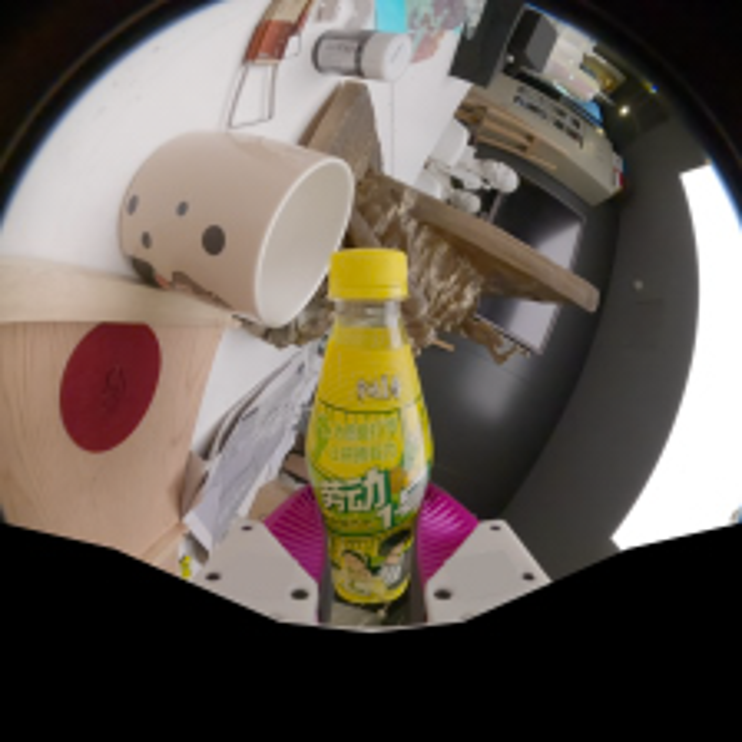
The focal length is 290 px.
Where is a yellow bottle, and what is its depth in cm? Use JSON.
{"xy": [369, 445], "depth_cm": 10.3}
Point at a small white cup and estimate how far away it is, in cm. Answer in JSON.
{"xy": [250, 226], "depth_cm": 7.8}
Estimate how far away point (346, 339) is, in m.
0.10
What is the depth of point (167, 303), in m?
0.13
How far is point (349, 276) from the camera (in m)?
0.10
